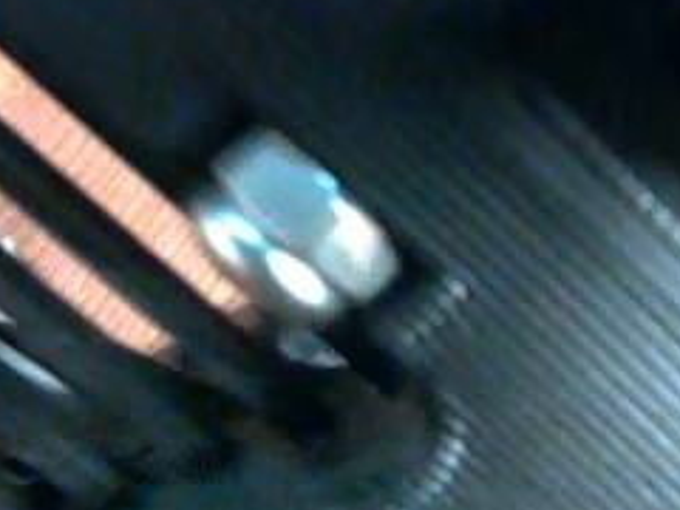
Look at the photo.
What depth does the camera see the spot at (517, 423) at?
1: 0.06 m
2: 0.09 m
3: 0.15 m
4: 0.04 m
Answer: 4
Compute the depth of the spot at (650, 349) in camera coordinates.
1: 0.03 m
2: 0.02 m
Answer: 1
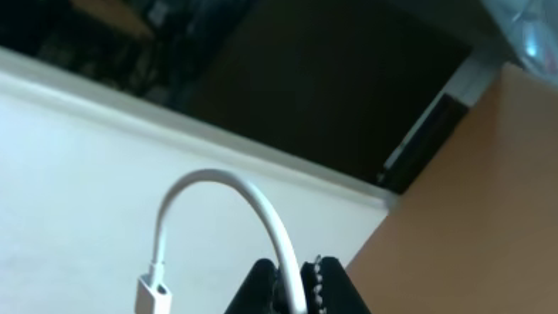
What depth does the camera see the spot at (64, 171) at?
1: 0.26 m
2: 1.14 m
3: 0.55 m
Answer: 3
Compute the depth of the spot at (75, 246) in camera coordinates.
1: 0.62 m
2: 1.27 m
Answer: 1
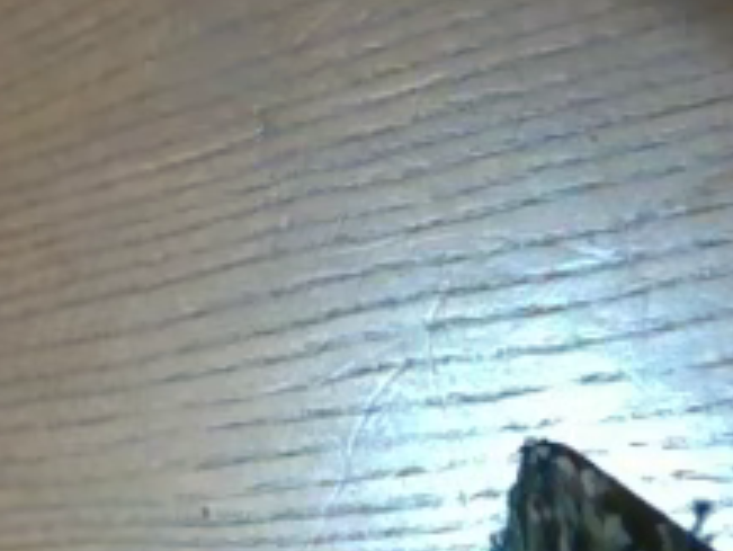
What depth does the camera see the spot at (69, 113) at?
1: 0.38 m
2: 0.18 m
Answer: 2
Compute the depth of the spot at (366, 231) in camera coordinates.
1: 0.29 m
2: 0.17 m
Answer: 2
